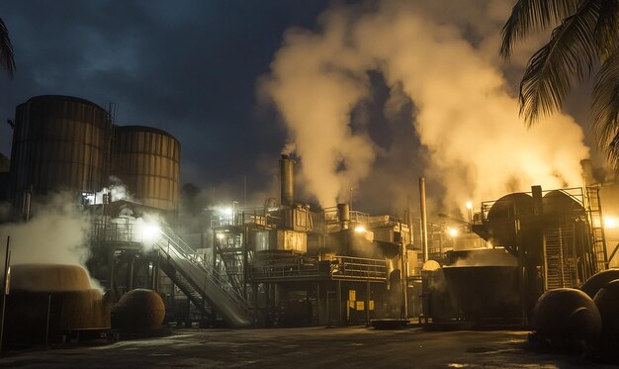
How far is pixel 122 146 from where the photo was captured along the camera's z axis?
2030 inches

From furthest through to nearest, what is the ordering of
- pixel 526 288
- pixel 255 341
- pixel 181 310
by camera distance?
pixel 181 310 → pixel 526 288 → pixel 255 341

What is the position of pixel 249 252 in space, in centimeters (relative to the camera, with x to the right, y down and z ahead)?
(-454, 517, 4047)

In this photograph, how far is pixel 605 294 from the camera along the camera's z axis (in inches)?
531

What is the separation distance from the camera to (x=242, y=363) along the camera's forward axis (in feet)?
42.1

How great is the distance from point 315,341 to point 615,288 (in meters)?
10.0

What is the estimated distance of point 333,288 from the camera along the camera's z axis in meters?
35.4

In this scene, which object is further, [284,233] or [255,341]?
[284,233]

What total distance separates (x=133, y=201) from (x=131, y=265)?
48.4 feet

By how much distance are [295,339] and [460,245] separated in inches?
1289

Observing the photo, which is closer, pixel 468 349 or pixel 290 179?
pixel 468 349

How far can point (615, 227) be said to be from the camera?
129ft

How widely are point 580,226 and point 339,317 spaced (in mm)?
14307

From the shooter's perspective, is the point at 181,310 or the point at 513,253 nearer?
the point at 513,253

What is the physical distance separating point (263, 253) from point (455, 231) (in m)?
19.2

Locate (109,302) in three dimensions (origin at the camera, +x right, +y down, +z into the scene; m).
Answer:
(-8.15, 4.79, 21.72)

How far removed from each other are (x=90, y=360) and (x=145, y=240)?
22.0 metres

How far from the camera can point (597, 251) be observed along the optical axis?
1302 inches

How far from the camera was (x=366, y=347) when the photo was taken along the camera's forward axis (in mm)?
16531

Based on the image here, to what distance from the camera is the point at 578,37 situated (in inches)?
364

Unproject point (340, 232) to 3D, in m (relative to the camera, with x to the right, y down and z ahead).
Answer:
(2.38, 3.71, 40.84)

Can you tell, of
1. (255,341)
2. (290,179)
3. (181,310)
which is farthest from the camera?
(290,179)

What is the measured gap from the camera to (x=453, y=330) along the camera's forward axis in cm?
2498
